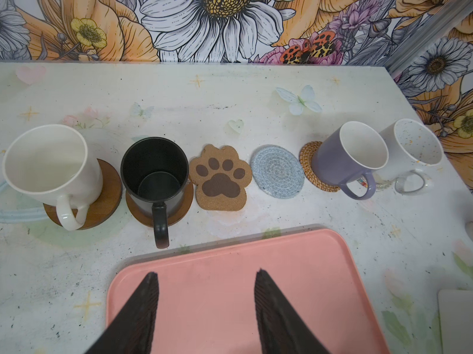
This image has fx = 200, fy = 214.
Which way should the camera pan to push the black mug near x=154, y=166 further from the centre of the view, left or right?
right
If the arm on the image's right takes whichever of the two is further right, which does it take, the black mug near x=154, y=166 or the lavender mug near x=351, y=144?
the lavender mug
